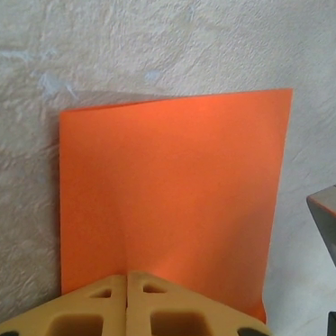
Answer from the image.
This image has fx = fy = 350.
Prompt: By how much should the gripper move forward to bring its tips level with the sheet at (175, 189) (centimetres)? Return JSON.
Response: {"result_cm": 1.5}

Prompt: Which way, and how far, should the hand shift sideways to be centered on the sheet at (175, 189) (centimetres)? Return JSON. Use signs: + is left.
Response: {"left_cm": -1.4}

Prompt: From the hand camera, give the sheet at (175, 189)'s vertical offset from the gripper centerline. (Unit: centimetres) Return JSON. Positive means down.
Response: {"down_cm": -2.2}

